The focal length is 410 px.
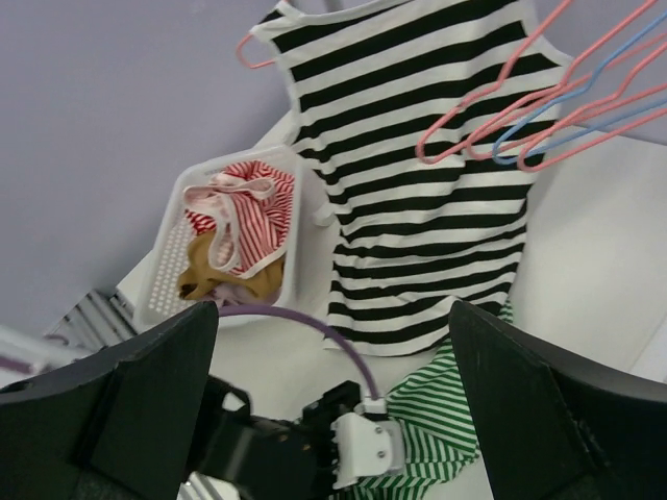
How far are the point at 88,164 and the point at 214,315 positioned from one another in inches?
29.70

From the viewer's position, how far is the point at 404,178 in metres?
0.58

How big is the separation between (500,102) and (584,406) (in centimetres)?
49.4

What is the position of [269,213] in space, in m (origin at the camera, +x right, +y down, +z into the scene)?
(-0.110, -0.067, 0.656)

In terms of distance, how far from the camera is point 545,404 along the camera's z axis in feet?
0.27

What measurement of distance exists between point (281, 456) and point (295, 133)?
421mm

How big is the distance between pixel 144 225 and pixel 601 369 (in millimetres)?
928

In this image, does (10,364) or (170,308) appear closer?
(10,364)

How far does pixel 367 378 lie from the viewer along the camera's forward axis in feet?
1.58

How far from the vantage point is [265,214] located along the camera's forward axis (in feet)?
2.10

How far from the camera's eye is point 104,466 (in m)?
0.08

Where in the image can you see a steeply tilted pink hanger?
(248, 49)

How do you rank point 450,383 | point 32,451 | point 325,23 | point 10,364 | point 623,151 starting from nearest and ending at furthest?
point 32,451, point 10,364, point 325,23, point 450,383, point 623,151

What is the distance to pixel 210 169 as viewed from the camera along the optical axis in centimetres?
78.1

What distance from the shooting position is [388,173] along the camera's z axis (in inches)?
23.30

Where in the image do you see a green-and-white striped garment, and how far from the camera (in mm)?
(438, 418), 474 mm

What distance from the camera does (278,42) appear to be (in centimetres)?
46.9

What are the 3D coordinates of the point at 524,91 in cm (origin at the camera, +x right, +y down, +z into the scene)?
(21.9, -19.2, 47.5)

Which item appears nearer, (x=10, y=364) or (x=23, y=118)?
(x=10, y=364)
